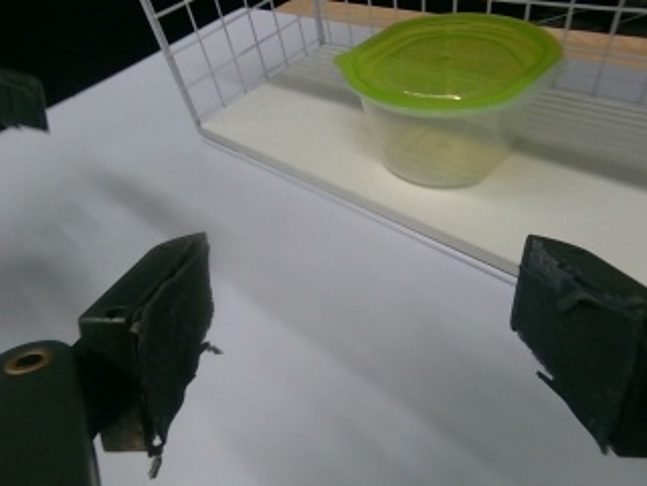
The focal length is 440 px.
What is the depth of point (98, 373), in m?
0.066
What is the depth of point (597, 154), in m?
0.246
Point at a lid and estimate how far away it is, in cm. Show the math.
Location: (451, 61)
Edge pixels: (336, 62), (559, 62)
Apparent size = 559 - 336 = 223 px
True size ≈ 10.8 cm
Distance from the camera = focal length · true size / apparent size = 440 · 10.8 / 223 = 21.3 cm
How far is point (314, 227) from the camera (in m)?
0.267
